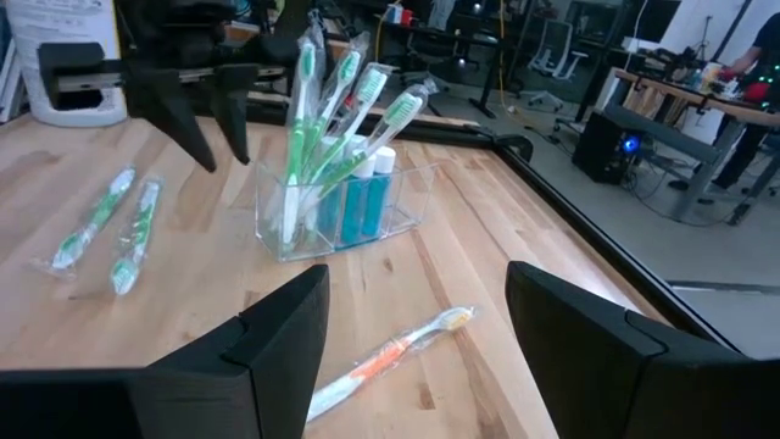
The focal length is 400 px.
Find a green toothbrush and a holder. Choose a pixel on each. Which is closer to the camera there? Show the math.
Green toothbrush: pixel (71, 249), depth ≈ 31.6 cm
Holder: pixel (356, 217), depth ≈ 39.3 cm
Compare the depths: 31.6 < 39.3
Answer: green toothbrush
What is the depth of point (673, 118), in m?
3.082
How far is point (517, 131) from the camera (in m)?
4.132
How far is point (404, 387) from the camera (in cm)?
27.1
